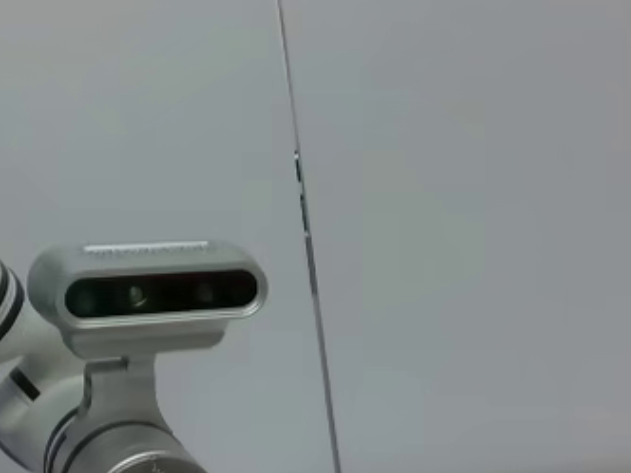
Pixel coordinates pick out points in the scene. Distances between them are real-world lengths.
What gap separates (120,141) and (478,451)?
15.20 inches

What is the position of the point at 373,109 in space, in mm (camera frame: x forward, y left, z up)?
(925, -46, 102)

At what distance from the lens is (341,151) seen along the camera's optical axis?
92.5 centimetres

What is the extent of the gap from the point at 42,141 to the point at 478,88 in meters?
0.349

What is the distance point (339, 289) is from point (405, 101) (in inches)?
6.32

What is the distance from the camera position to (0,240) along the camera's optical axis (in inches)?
35.46

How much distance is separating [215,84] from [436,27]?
0.181 meters

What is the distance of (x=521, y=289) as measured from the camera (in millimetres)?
950

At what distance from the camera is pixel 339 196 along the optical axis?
3.044 feet

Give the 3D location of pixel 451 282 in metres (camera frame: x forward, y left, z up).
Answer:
(0.943, -0.110, -0.037)

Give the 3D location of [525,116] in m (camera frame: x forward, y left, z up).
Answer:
(0.938, -0.168, 0.096)

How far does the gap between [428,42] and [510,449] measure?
13.35 inches

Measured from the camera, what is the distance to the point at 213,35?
90.7cm

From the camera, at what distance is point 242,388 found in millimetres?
932

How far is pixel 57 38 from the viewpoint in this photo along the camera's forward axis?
893mm

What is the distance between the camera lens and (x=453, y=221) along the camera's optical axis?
939 mm

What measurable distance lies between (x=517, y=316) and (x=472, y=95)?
0.184m

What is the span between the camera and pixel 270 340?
0.932 metres
